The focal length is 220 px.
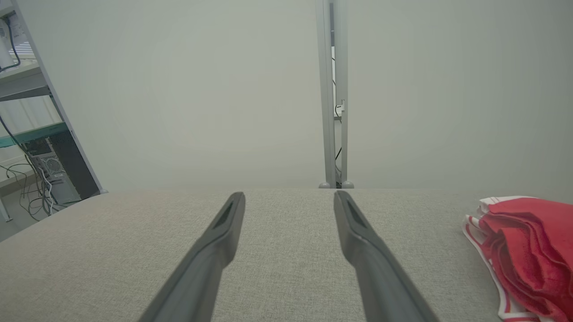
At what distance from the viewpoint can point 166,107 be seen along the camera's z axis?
73.0cm

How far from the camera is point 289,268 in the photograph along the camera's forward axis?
255mm

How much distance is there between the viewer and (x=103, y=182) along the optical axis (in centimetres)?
93.1

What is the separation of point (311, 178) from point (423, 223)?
462 mm

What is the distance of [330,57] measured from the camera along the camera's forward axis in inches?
23.39

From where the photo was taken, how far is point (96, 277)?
0.903 feet

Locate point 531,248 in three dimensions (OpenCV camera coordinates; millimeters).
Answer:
(208, 60, 176)

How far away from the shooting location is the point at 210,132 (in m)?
0.744

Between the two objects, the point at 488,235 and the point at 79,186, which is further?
the point at 79,186

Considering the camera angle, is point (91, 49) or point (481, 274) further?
point (91, 49)

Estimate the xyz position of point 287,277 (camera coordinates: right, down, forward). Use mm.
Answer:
(1, 110, 244)

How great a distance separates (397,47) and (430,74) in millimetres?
110

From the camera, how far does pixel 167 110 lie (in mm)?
734

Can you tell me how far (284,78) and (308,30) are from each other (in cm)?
13.1

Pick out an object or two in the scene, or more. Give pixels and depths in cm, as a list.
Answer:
- garment [528,250]: 17.8 cm

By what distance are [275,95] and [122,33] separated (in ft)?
1.651

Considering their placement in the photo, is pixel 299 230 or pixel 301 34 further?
pixel 301 34

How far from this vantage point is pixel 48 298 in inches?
9.96
